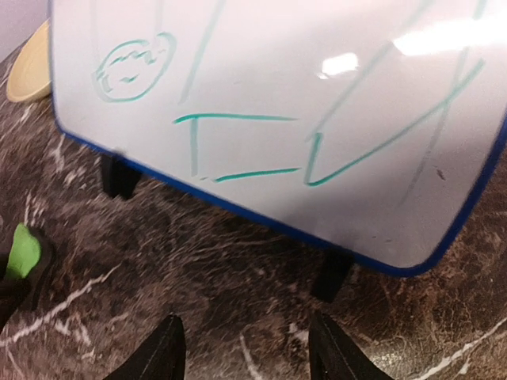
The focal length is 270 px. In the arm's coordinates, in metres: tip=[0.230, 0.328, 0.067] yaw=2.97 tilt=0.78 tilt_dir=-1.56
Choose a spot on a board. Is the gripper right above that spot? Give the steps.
Board: at (341, 123)
Spot straight below the gripper: (266, 309)
Error right in the image ~ 0.040 m
Error up in the image ~ 0.077 m
Image right, in the arm's axes = (cos(yaw), sin(yaw)) = (cos(2.97), sin(2.97)) = (-0.985, 0.171)
Image up, in the arm's axes = (-sin(yaw), cos(yaw)) = (-0.171, -0.985)
Move = error right * image right + error up * image up = 0.040 * (-0.985, 0.171) + 0.077 * (-0.171, -0.985) = (-0.053, -0.069) m
New position = tip + move = (0.230, 0.328) + (-0.053, -0.069) = (0.177, 0.259) m
Distance to move = sqrt((-0.053)**2 + (-0.069)**2) = 0.087 m
Lined up (within 0.02 m)? 0.087 >= 0.02, so no
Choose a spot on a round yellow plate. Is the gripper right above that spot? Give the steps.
Round yellow plate: at (28, 83)
Spot straight below the gripper: (266, 309)
Error right in the image ~ -0.306 m
Error up in the image ~ 0.241 m
Image right, in the arm's axes = (cos(yaw), sin(yaw)) = (cos(2.97), sin(2.97)) = (-0.985, 0.171)
Image up, in the arm's axes = (-sin(yaw), cos(yaw)) = (-0.171, -0.985)
Move = error right * image right + error up * image up = -0.306 * (-0.985, 0.171) + 0.241 * (-0.171, -0.985) = (0.260, -0.290) m
New position = tip + move = (0.230, 0.328) + (0.260, -0.290) = (0.490, 0.038) m
Distance to move = sqrt(0.260**2 + (-0.290)**2) = 0.389 m
Lined up (within 0.02 m)? 0.389 >= 0.02, so no
